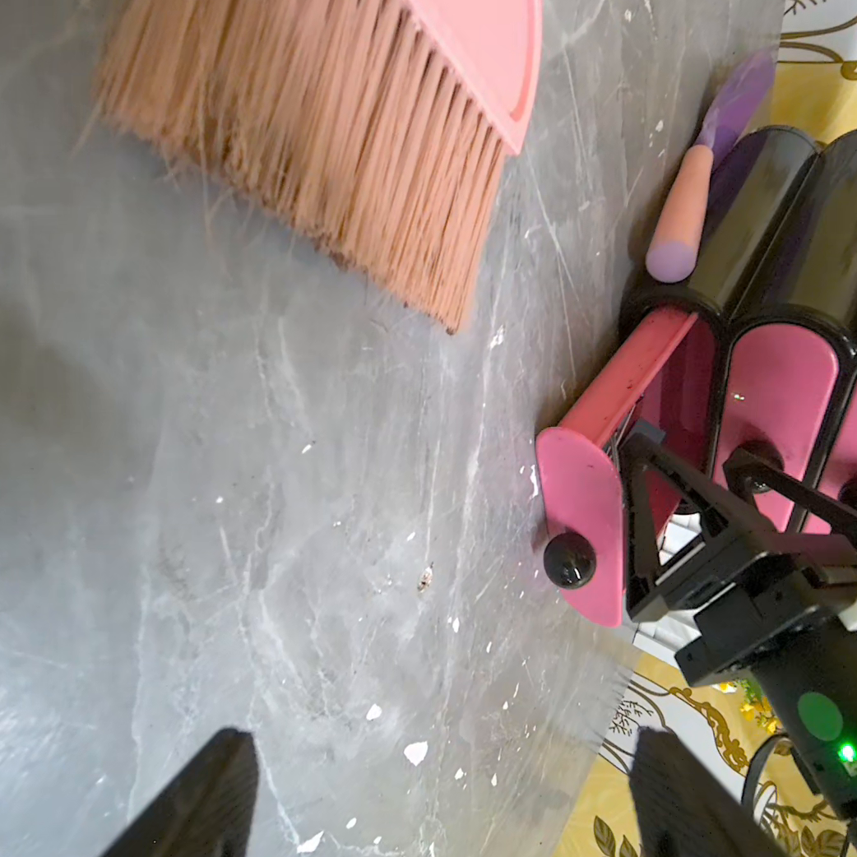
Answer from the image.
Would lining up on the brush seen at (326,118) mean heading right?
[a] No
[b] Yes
a
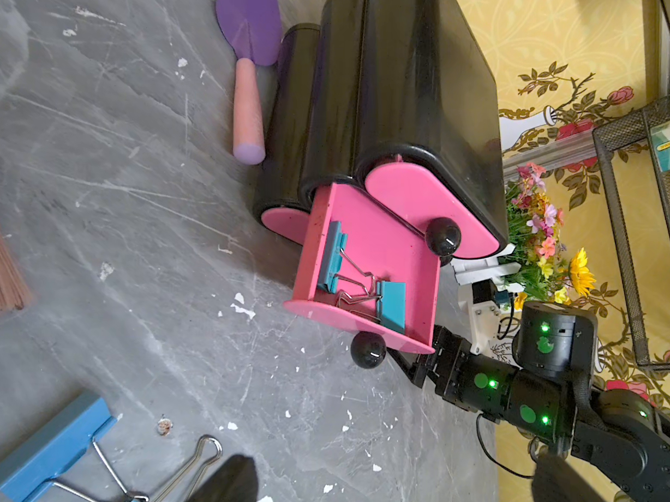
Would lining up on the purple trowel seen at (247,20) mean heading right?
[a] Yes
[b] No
b
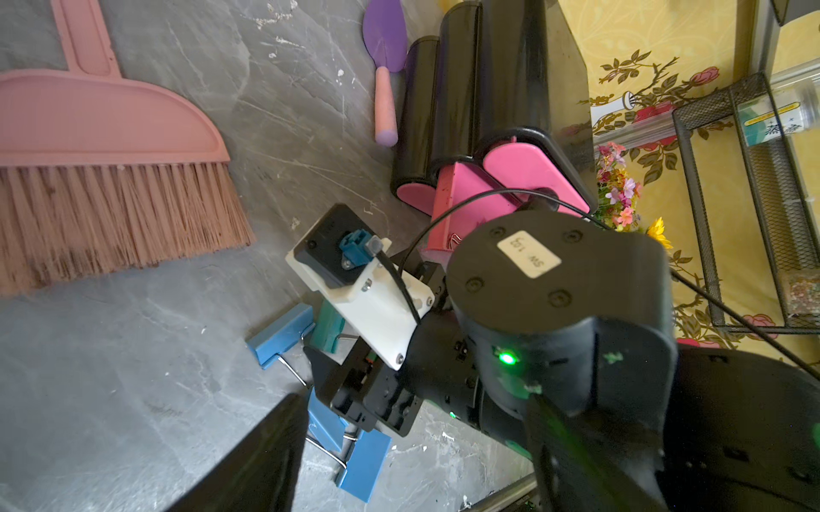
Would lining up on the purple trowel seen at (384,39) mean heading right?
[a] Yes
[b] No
b
